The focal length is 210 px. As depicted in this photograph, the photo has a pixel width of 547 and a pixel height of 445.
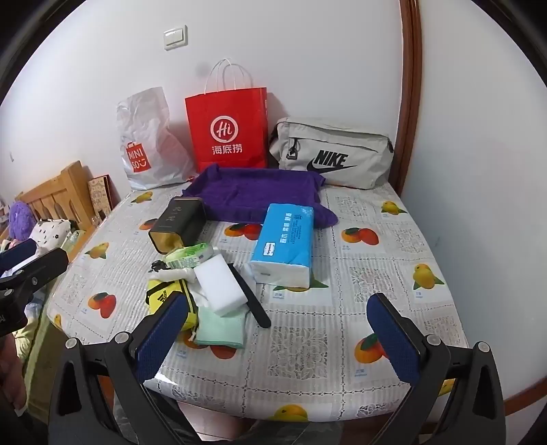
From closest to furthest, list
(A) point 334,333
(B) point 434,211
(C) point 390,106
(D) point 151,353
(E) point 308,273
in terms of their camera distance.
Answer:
(D) point 151,353, (A) point 334,333, (E) point 308,273, (B) point 434,211, (C) point 390,106

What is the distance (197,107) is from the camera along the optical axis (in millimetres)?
509

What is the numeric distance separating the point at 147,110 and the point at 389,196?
751 mm

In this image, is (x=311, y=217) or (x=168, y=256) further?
(x=311, y=217)

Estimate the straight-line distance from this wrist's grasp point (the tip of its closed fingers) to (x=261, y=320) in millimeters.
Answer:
180

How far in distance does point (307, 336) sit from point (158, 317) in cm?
23.9

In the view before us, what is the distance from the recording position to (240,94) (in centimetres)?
48.9

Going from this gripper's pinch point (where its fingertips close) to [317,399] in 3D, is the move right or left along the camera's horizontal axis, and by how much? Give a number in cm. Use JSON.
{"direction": "right", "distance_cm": 4.7}

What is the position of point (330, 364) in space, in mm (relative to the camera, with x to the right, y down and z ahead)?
(69, 173, 232)

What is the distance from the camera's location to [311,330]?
274 millimetres

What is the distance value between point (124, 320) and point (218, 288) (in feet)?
0.648

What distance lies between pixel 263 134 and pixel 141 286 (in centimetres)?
50.6

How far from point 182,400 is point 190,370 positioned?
5.0 centimetres

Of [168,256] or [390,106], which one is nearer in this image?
[168,256]

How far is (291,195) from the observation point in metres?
0.544

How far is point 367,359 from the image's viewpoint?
23.1 cm

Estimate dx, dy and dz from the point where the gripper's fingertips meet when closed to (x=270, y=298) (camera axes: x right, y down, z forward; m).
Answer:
(-0.013, 0.066, 0.189)

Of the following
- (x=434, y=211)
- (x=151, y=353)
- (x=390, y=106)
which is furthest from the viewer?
(x=390, y=106)

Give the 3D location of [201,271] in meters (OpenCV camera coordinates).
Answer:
(-0.113, 0.058, 0.294)

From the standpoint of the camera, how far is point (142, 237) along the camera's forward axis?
1.421 feet

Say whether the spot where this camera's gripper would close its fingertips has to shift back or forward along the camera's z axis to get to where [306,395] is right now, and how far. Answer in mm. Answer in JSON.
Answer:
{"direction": "forward", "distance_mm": 72}

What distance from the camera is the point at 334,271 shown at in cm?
35.9

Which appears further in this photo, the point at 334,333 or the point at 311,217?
the point at 311,217

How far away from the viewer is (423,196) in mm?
588

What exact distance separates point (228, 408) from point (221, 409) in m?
0.012

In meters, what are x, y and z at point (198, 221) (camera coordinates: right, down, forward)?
(-0.169, -0.023, 0.425)

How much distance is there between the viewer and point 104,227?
0.465 meters
